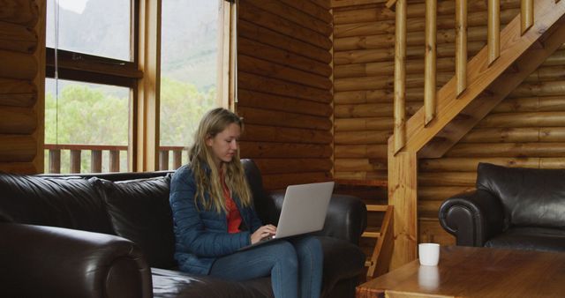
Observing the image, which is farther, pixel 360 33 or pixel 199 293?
pixel 360 33

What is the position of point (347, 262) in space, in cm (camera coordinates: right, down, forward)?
(33, 59, 354)

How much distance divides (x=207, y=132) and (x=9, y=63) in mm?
990

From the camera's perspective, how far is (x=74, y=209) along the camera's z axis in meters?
2.80

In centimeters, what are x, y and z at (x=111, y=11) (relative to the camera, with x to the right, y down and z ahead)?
(-101, -82, 407)

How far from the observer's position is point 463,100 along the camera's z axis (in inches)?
203

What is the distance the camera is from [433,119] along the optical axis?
206 inches

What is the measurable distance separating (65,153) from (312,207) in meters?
1.50

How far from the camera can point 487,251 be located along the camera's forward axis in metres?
3.27

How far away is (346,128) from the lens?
681 centimetres

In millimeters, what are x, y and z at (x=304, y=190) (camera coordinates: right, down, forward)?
(93, 180, 2949)

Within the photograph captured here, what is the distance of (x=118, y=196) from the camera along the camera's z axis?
3062 millimetres

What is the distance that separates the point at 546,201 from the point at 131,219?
297cm

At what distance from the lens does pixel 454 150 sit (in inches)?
253

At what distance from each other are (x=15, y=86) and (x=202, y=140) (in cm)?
93

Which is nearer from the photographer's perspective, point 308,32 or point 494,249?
point 494,249

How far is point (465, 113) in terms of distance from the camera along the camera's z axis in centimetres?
566

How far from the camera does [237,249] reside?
293 centimetres

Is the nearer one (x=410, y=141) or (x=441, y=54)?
(x=410, y=141)

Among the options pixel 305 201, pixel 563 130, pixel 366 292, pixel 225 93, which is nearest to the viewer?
pixel 366 292

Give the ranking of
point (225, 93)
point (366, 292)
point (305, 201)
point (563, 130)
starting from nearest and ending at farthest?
point (366, 292), point (305, 201), point (225, 93), point (563, 130)

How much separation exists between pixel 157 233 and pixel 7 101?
95 cm

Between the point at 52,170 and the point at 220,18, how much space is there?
6.35ft
